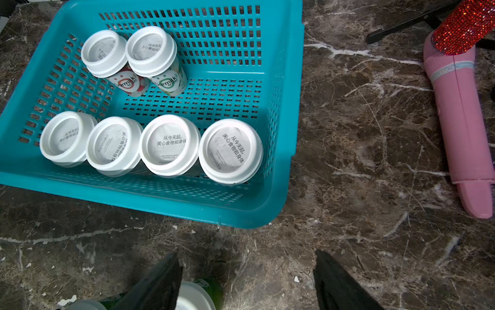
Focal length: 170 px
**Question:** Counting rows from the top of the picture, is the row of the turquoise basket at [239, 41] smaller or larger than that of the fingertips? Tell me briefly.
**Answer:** The row number is smaller for the turquoise basket at [239, 41].

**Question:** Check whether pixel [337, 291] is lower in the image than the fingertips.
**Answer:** Yes.

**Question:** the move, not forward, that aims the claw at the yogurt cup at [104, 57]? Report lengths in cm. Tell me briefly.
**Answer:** 21.9 cm to the left and 9.9 cm up.

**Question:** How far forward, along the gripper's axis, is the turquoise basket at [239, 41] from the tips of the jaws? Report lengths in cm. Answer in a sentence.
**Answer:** It's 24.7 cm.

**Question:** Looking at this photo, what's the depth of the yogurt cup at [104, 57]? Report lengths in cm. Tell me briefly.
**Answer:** About 26.6 cm.

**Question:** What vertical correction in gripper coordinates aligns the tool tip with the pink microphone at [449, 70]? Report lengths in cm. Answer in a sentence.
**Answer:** Go 8.4 cm up.

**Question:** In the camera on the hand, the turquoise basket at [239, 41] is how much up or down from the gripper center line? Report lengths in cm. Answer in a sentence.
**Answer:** That's 11.9 cm up, gripper frame.

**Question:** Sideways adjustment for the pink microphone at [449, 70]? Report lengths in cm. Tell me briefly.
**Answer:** 26.2 cm to the right.

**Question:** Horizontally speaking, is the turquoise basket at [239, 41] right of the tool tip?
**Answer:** No

